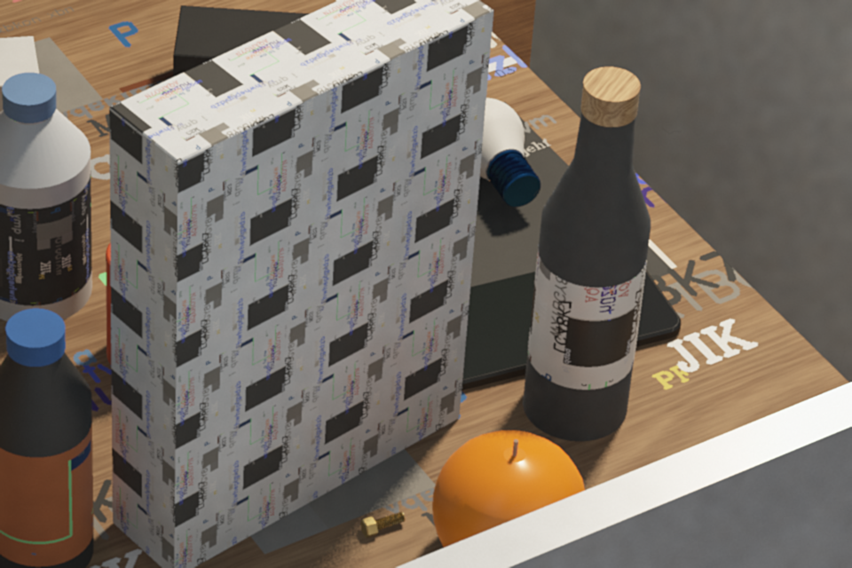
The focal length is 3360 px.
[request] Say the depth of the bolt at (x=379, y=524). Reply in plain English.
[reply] From the lens, the bolt at (x=379, y=524) is about 1.83 m away.
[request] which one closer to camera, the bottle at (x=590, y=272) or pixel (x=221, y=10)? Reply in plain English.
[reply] Of the bottle at (x=590, y=272) and pixel (x=221, y=10), the one in front from the camera's view is the bottle at (x=590, y=272).
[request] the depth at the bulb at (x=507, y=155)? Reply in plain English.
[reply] The distance from the camera to the bulb at (x=507, y=155) is 2.03 m.
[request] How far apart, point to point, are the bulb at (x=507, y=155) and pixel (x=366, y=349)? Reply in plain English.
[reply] The vector from the bulb at (x=507, y=155) to pixel (x=366, y=349) has a length of 0.27 m.
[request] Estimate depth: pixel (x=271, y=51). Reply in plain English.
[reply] From the lens, pixel (x=271, y=51) is about 1.68 m away.
